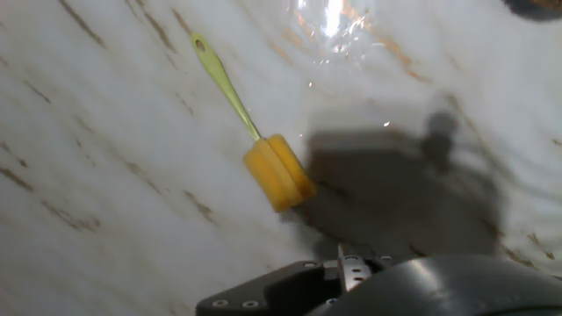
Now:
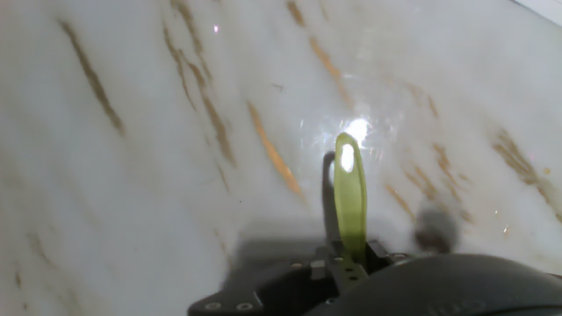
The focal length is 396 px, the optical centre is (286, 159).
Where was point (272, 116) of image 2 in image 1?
[190, 13]
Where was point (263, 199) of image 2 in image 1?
[199, 68]
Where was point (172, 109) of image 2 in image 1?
[129, 23]
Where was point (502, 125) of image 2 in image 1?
out of view
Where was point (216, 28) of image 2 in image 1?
out of view
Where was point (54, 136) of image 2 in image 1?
[68, 57]
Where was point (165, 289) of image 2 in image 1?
[159, 132]
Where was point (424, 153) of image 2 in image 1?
[289, 15]
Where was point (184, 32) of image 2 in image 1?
out of view
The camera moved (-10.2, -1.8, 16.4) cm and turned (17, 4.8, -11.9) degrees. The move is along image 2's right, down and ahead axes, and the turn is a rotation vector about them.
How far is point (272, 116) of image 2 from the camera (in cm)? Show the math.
In image 1: (190, 13)
Lens distortion: small
Without the rotation = (190, 13) rotated by (-17, -4.8, 11.9) degrees = (181, 115)
Disparity in x = 181 - 272 = -91 px
Pixels from centre = 181 - 286 = -105 px
Depth = (focal length · move right - pixels from centre · move ahead) / disparity = (396 · (-10.2) - (-105) · 16.4) / (-91) = (-4039.2 - (-1722)) / (-91) = -2317.2 / (-91) = 25.5 cm
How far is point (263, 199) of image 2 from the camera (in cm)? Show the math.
In image 1: (199, 68)
Lens distortion: small
Without the rotation = (199, 68) rotated by (-17, -4.8, 11.9) degrees = (175, 166)
Disparity in x = 175 - 263 = -88 px
Pixels from centre = 175 - 286 = -111 px
Depth = (focal length · move right - pixels from centre · move ahead) / disparity = (396 · (-10.2) - (-111) · 16.4) / (-88) = (-4039.2 - (-1820.4)) / (-88) = -2218.8 / (-88) = 25.2 cm
